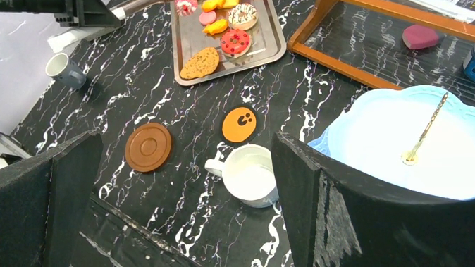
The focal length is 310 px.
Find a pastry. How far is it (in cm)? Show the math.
Pixel: (244, 13)
Endpoints: (228, 16), (257, 16)
Apparent size = 257 - 228 = 29 px
True size ≈ 6.7 cm
Distance from the camera = focal length * true size / apparent size = 310 * 6.7 / 29 = 71.6 cm
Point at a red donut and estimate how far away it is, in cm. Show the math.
Pixel: (235, 41)
Endpoints: (221, 43), (250, 43)
Apparent size = 250 - 221 = 29 px
True size ≈ 6.4 cm
Distance from the camera = focal length * true size / apparent size = 310 * 6.4 / 29 = 68.4 cm
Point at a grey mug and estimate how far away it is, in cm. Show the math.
Pixel: (63, 70)
Endpoints: (60, 82), (73, 60)
Apparent size = sqrt((73 - 60)^2 + (82 - 60)^2) = 26 px
True size ≈ 6.4 cm
Distance from the camera = focal length * true size / apparent size = 310 * 6.4 / 26 = 76.3 cm
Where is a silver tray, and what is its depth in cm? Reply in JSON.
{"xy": [192, 41], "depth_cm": 76.1}
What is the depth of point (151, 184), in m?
0.617
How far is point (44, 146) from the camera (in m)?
0.773
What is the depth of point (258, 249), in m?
0.496
